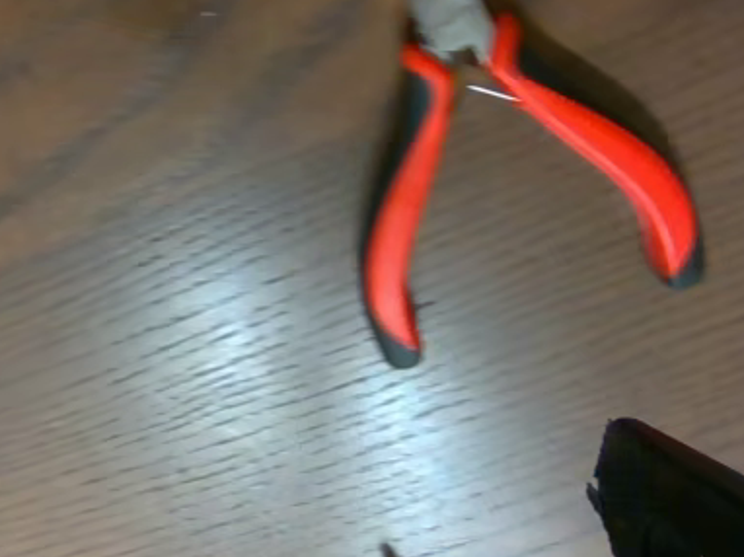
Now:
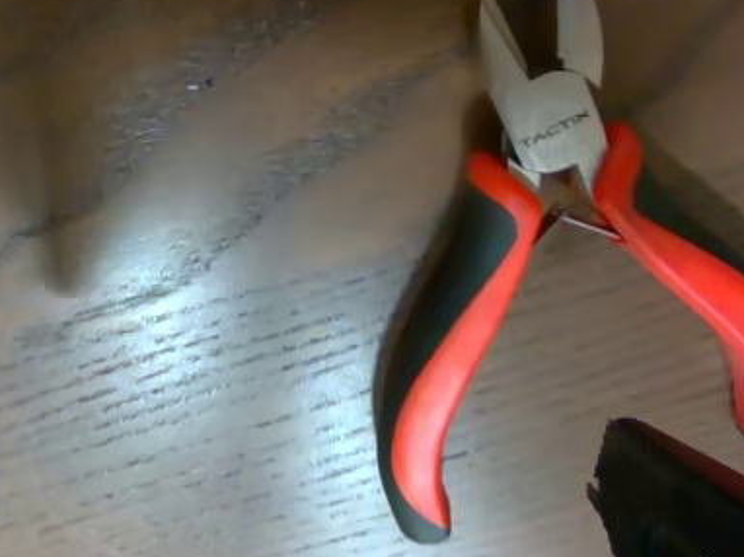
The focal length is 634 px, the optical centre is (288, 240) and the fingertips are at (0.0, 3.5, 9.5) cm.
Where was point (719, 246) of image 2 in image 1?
[602, 107]
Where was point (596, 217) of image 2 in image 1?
[499, 85]
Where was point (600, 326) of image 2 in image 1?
[525, 184]
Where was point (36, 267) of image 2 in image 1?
[107, 157]
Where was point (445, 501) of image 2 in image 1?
[412, 323]
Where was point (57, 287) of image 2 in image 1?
[121, 172]
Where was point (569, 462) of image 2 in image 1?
[520, 309]
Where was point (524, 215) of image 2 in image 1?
[437, 81]
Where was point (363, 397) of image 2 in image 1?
[349, 255]
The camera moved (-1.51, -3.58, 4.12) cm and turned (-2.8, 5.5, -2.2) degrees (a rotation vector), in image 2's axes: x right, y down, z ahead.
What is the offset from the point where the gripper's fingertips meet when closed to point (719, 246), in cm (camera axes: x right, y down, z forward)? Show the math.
Same point in image 1: (602, 107)
Lens distortion: small
With the camera's turn undone = (602, 107) rotated by (2.8, -5.5, 2.2) degrees = (538, 91)
Parallax in x = 538 − 719 = -181 px
Pixels from centre = 538 − 288 = 250 px
Depth = (focal length × move right − pixels from centre × move ahead) / parallax = (634 × (-1.51) − 250 × 4.12) / (-181) = (-957.34 − 1030) / (-181) = -1987.34 / (-181) = 11.0 cm
Right of the camera = (x − centre x) × depth / focal length = (719 − 288) × 11.0 / 634 = 7.5 cm
Down from the camera = (y − centre y) × depth / focal length = (246 − 240) × 11.0 / 634 = 0.1 cm
Offset = (right, down, depth) − fingertips = (7.5, 0.1, 11.0) − (0.0, 3.5, 9.5) = (7.5, -3.4, 1.5) cm
Would the fingertips close on that exact spot? no
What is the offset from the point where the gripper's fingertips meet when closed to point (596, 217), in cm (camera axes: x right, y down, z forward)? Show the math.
Same point in image 1: (499, 85)
Lens distortion: small
With the camera's turn undone = (499, 85) rotated by (2.8, -5.5, 2.2) degrees = (442, 63)
Parallax in x = 442 − 596 = -154 px
Pixels from centre = 442 − 288 = 154 px
Depth = (focal length × move right − pixels from centre × move ahead) / parallax = (634 × (-1.51) − 154 × 4.12) / (-154) = (-957.34 − 634.48) / (-154) = -1591.82 / (-154) = 10.3 cm
Right of the camera = (x − centre x) × depth / focal length = (596 − 288) × 10.3 / 634 = 5.0 cm
Down from the camera = (y − centre y) × depth / focal length = (217 − 240) × 10.3 / 634 = -0.4 cm
Offset = (right, down, depth) − fingertips = (5.0, -0.4, 10.3) − (0.0, 3.5, 9.5) = (5.0, -3.9, 0.8) cm
Would the fingertips close on that exact spot? no
